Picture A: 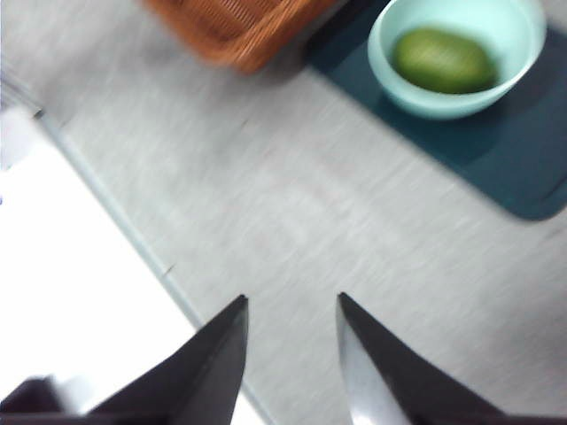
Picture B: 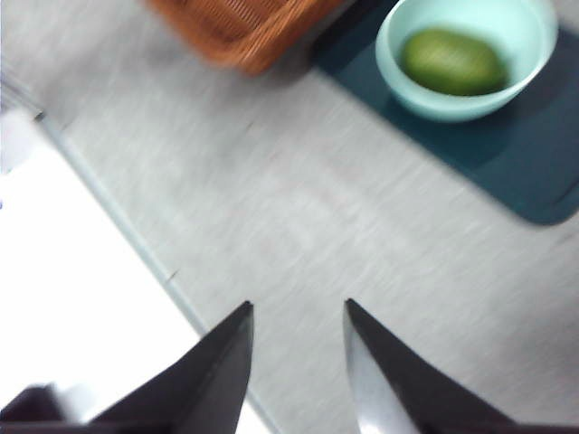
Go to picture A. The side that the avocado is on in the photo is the right.
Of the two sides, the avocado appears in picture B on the right.
